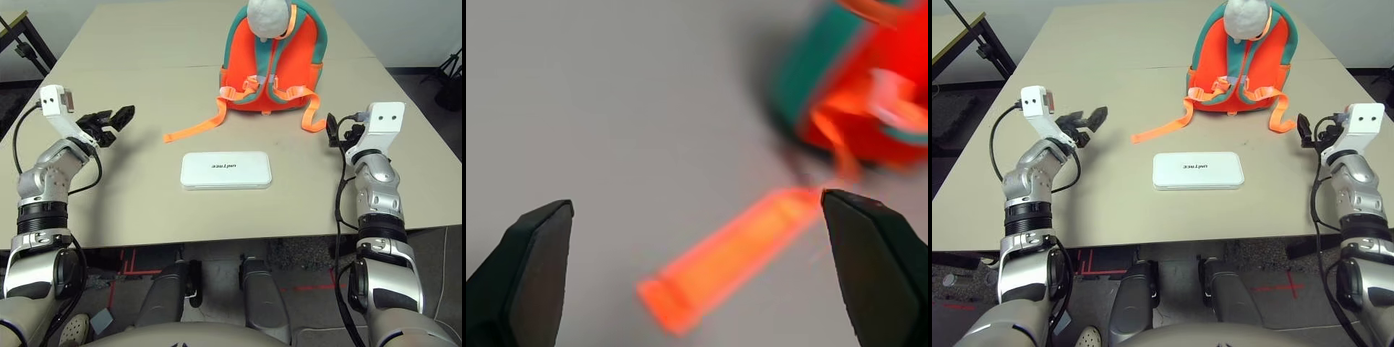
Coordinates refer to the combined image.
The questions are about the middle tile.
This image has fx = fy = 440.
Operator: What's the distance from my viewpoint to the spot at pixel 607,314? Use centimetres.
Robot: 19.1 centimetres
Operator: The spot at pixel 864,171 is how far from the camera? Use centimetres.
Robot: 40.6 centimetres
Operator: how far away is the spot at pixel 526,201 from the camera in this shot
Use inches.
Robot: 8.1 inches
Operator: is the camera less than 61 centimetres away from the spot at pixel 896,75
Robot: Yes
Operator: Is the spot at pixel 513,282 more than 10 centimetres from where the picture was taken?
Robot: No
